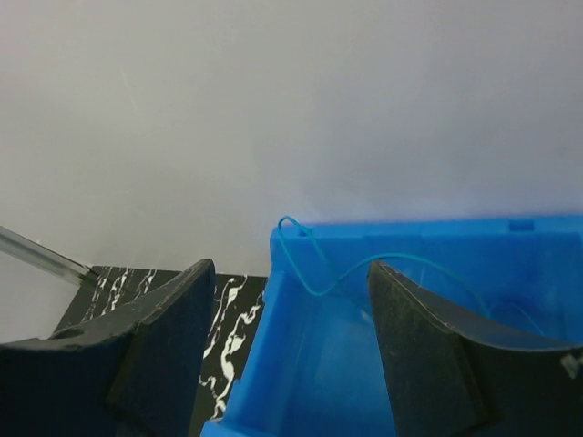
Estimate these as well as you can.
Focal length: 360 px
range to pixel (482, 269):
22.9 centimetres.
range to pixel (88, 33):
16.8 centimetres.
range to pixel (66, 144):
26.5 centimetres.
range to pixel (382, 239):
23.5 centimetres.
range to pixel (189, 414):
11.4 centimetres.
